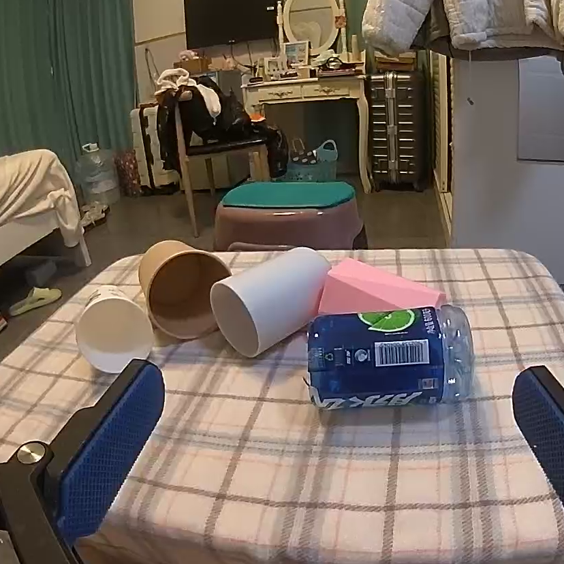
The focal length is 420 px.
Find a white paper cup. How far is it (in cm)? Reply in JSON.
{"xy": [270, 301], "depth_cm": 33.4}
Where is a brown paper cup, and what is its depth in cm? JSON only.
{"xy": [179, 276], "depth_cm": 43.9}
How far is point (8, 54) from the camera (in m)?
2.367
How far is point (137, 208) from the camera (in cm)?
257.0
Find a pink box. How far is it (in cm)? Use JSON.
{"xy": [357, 285], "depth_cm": 34.6}
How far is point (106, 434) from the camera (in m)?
0.074
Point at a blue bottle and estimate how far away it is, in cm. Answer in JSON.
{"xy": [406, 356], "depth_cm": 25.9}
